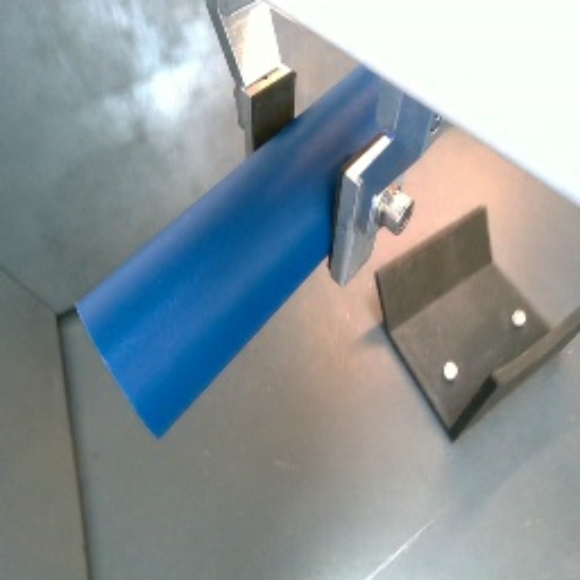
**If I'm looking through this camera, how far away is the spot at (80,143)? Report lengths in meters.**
0.303 m

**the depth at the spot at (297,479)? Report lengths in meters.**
0.251 m

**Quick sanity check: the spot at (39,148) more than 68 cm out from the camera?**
no

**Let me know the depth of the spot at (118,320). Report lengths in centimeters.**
10.4 cm

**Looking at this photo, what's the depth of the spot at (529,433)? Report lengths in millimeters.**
261 mm

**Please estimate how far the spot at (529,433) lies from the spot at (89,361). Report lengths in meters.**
0.350 m

